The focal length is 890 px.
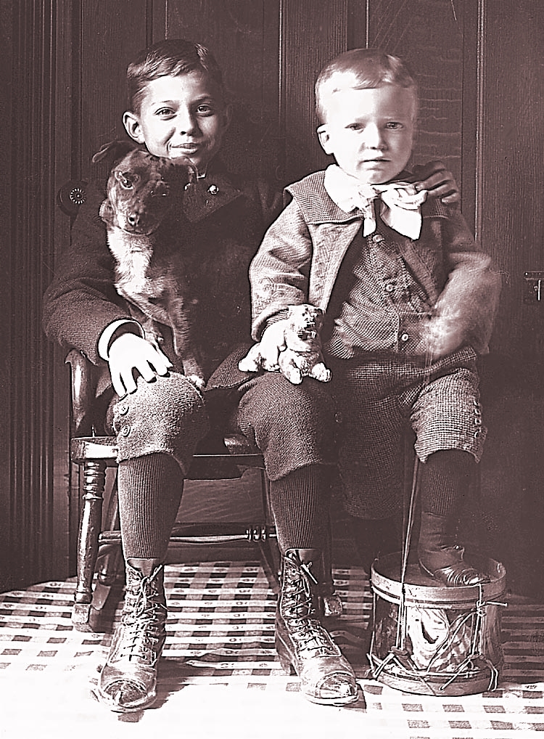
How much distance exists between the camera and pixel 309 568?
1396 millimetres

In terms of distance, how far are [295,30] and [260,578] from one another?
995 mm

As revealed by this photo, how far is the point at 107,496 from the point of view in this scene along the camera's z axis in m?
1.67

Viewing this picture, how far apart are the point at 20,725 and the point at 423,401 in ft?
2.57

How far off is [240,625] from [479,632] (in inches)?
16.8

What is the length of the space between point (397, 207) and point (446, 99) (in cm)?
21

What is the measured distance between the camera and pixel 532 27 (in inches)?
59.8

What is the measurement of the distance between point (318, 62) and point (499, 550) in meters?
0.92

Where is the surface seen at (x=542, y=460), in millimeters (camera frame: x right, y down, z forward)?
(504, 169, 1652)

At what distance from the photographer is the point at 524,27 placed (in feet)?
4.98

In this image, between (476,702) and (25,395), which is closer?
(476,702)

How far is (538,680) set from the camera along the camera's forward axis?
4.61 ft

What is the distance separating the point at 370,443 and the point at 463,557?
24 centimetres

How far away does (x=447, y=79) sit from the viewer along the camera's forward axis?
152cm

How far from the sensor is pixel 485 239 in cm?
156

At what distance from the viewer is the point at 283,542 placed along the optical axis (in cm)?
141

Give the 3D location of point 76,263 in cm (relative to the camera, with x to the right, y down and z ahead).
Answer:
(-34, -18, 155)

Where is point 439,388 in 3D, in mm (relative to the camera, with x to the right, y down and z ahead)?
(275, 30, 1464)

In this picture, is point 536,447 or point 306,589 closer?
point 306,589

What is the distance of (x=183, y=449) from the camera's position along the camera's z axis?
1386 millimetres
